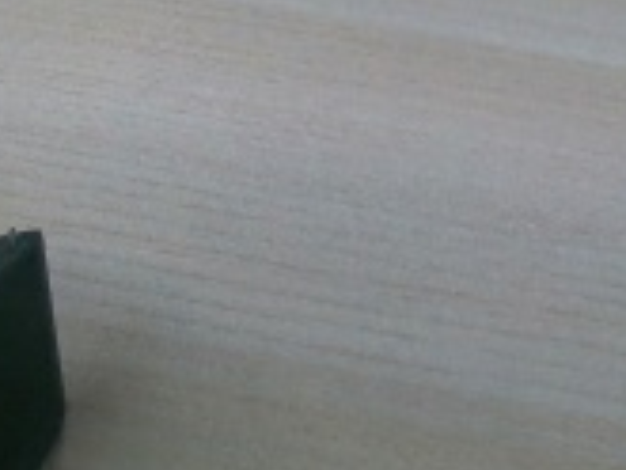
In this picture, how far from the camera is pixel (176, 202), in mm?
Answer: Looks like 112 mm.
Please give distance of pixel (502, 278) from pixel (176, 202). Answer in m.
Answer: That's roughly 0.044 m.
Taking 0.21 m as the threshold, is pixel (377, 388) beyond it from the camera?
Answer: no
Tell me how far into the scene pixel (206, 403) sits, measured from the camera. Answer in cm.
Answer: I'd estimate 10.0 cm.
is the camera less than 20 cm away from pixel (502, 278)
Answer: yes
